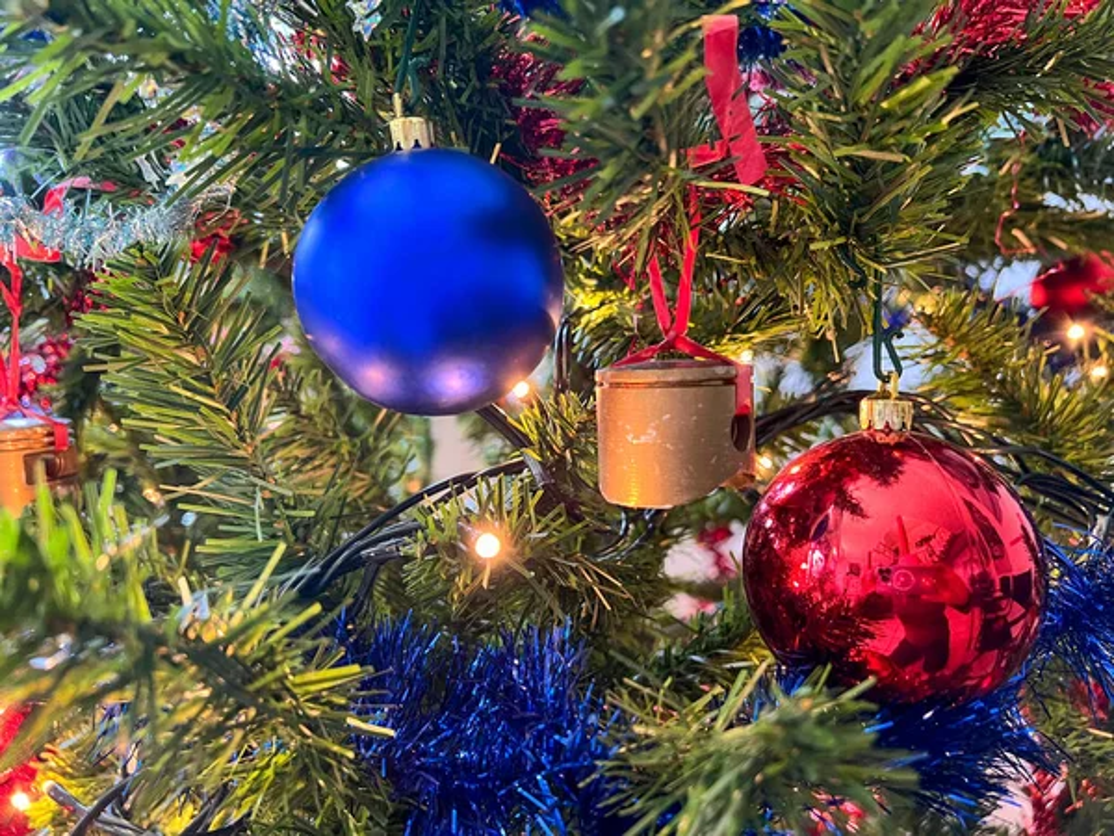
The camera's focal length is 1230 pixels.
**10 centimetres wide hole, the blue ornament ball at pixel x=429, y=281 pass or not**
yes

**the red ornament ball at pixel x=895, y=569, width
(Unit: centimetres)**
around 5.4 centimetres

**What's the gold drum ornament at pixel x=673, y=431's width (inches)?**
around 1.4 inches

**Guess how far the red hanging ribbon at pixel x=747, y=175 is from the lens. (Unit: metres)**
around 0.270 metres

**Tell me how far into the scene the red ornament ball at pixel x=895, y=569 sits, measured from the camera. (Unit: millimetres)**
around 262 millimetres

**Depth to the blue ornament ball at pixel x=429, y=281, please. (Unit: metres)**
around 0.250 metres

